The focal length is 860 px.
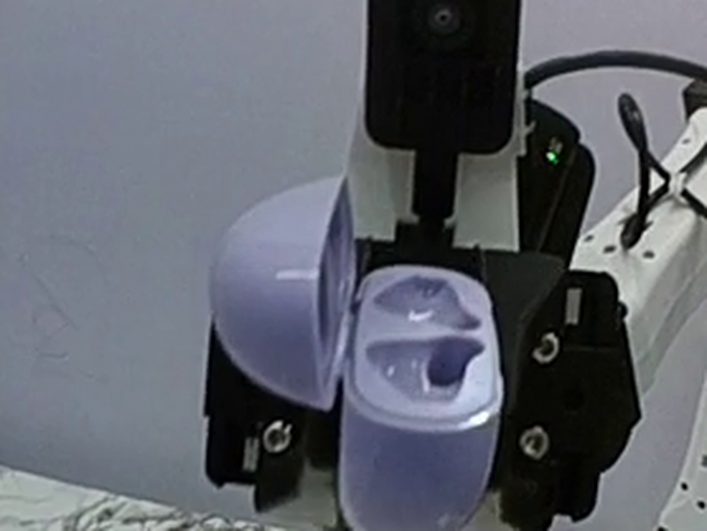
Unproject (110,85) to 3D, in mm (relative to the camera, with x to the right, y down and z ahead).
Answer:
(-235, -177, 802)

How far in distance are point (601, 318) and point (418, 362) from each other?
10.7 cm

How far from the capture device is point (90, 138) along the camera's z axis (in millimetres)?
817

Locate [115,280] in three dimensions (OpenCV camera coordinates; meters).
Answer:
(-0.239, 0.015, 0.841)

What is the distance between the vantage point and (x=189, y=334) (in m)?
0.836

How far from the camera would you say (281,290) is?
112 millimetres

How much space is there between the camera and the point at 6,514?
0.750 metres

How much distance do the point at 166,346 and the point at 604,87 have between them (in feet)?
1.590

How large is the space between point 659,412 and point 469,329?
27.56 inches

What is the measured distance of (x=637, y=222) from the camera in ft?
1.236

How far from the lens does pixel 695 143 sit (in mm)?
422

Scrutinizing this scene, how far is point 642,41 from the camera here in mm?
693

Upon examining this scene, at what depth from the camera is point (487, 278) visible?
0.603 feet

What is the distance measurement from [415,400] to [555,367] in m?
0.094

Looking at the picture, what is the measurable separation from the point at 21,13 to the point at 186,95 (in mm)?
207

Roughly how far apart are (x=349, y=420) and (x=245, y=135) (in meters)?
0.693

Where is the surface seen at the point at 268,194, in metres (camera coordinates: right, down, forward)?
(-0.079, -0.066, 0.790)

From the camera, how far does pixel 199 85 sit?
0.783 metres
